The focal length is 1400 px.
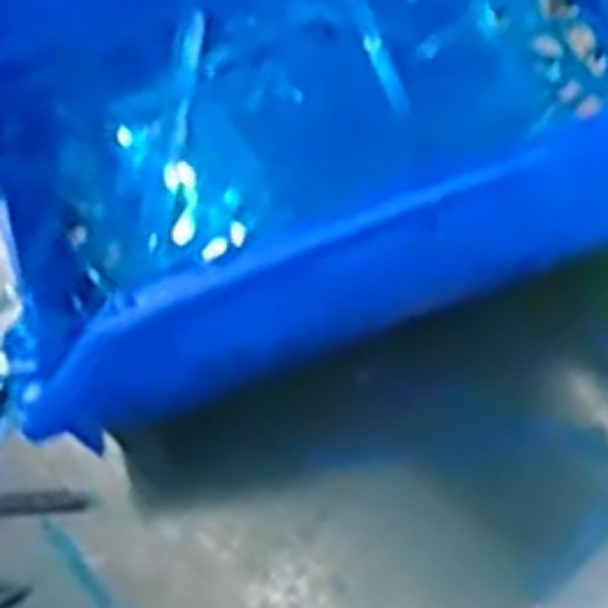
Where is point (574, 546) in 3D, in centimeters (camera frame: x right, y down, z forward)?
(5.1, 4.6, 26.6)

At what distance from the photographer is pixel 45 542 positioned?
29.0 cm

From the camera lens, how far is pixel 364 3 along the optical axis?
0.936 ft

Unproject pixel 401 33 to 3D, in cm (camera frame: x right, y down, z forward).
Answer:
(2.0, -5.5, 28.5)

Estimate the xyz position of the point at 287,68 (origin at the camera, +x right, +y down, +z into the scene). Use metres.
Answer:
(-0.003, -0.049, 0.291)

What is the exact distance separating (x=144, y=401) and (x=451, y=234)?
0.069m

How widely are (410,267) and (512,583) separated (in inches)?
2.52

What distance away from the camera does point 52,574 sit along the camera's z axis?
0.940ft

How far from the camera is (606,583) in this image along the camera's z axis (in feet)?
0.859

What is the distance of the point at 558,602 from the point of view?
26.3 cm

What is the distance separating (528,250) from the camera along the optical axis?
271 mm

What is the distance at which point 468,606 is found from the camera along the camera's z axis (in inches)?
10.55

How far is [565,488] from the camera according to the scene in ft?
0.890

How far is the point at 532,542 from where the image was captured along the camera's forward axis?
0.883ft

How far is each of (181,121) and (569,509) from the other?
0.110 metres
